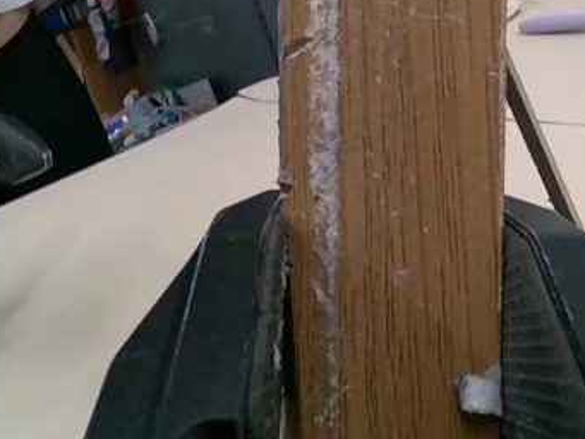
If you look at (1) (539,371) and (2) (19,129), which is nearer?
(1) (539,371)

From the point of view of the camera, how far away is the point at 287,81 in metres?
0.086

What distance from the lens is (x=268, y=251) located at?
0.253 feet

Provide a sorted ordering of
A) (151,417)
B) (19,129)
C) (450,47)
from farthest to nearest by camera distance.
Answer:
(19,129) → (450,47) → (151,417)

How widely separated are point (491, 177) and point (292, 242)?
2.5cm

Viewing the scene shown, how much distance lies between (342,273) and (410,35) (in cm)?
3.0

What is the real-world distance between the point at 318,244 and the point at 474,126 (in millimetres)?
24

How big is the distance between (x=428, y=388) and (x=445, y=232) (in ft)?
0.060

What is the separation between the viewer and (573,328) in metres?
0.064

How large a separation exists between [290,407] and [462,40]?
0.161 ft

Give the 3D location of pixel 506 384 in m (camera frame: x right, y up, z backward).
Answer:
(0.025, -0.019, -0.077)

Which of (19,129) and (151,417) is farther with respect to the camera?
(19,129)

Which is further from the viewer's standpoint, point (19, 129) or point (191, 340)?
point (19, 129)

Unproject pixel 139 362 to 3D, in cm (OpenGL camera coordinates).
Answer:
(-1.4, -1.3, -6.5)

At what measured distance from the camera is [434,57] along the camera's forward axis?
0.268ft

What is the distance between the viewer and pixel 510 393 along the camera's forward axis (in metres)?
0.076

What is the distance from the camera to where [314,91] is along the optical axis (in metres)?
0.082

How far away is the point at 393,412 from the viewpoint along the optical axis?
79mm

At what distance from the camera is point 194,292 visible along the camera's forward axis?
0.232ft

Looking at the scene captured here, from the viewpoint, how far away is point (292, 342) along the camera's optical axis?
0.082m

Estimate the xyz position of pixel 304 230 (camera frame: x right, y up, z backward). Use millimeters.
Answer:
(2, -1, -81)

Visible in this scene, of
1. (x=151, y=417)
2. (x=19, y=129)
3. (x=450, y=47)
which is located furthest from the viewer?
(x=19, y=129)

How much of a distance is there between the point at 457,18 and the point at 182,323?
0.162ft
